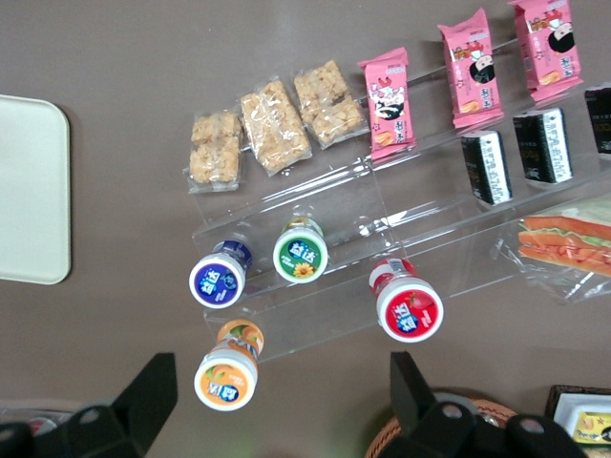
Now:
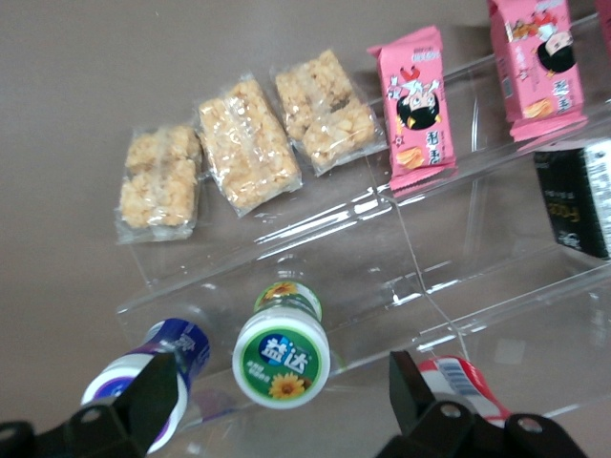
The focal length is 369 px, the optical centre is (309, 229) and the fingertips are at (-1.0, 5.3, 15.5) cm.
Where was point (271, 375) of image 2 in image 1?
[295, 263]
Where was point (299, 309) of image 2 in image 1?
[310, 228]
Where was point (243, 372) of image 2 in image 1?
[279, 262]
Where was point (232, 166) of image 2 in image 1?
[264, 141]
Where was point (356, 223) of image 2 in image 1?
[347, 181]
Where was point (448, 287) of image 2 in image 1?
[405, 223]
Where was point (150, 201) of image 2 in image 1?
[210, 165]
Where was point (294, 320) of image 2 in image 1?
[308, 233]
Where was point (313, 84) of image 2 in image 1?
[320, 85]
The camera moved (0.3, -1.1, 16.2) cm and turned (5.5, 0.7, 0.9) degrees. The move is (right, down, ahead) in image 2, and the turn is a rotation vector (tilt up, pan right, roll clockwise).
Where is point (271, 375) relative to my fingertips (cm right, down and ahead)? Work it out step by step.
In image 1: (295, 263)
Lens distortion: small
Corrected for the turn = (295, 263) rotated by (-5.5, -0.7, -0.9) degrees = (291, 299)
Shift in y = 299 - 375 = -76 px
Pixels from centre = 299 - 229 = 70 px
Depth = (focal length * move down - pixels from centre * move ahead) / shift = (369 * (-1.1) - 70 * 16.2) / (-76) = (-405.9 - 1134) / (-76) = -1539.9 / (-76) = 20.3 cm
Right of the camera = (x - centre x) * depth / focal length = (271 - 309) * 20.3 / 369 = -2.1 cm
Down from the camera = (y - centre y) * depth / focal length = (375 - 229) * 20.3 / 369 = 8.0 cm
Offset = (right, down, depth) - fingertips = (-2.1, 8.0, 20.3) - (-1.0, 5.3, 15.5) = (-1.1, 2.7, 4.8) cm
Between the fingers? no
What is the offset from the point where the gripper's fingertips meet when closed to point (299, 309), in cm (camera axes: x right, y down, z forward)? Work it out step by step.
In image 1: (310, 228)
Lens distortion: small
Corrected for the turn = (310, 228) rotated by (-5.5, -0.7, -0.9) degrees = (306, 264)
Shift in y = 264 - 309 = -45 px
Pixels from centre = 264 - 229 = 35 px
Depth = (focal length * move down - pixels from centre * move ahead) / shift = (369 * (-1.1) - 35 * 16.2) / (-45) = (-405.9 - 567) / (-45) = -972.9 / (-45) = 21.6 cm
Right of the camera = (x - centre x) * depth / focal length = (299 - 309) * 21.6 / 369 = -0.6 cm
Down from the camera = (y - centre y) * depth / focal length = (309 - 229) * 21.6 / 369 = 4.7 cm
Offset = (right, down, depth) - fingertips = (-0.6, 4.7, 21.6) - (-1.0, 5.3, 15.5) = (0.4, -0.6, 6.1) cm
Between the fingers? no
